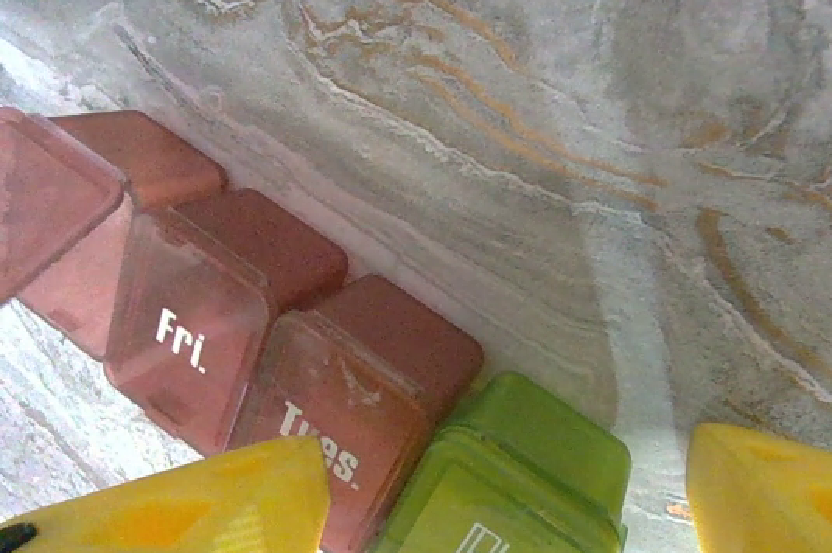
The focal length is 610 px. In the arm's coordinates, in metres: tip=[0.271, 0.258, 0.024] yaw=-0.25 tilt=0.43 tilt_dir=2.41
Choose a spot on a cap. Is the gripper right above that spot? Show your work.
Cap: pixel (361, 372)
Spot straight below the gripper: (506, 458)
Offset right in the image ≈ -0.018 m
Offset up in the image ≈ 0.016 m
Image right, in the arm's axes = (cos(yaw), sin(yaw)) = (cos(-0.25), sin(-0.25)) = (0.969, -0.247)
Image up, in the arm's axes = (-sin(yaw), cos(yaw)) = (0.247, 0.969)
Move = offset right · image right + offset up · image up = -0.018 · (0.969, -0.247) + 0.016 · (0.247, 0.969) = (-0.013, 0.020) m
Target = tip + move = (0.271, 0.258) + (-0.013, 0.020) = (0.258, 0.278) m
Length of the move = √((-0.013)² + 0.020²) = 0.024 m
Lined up (within 0.02 m)? 0.024 ≥ 0.02, so no
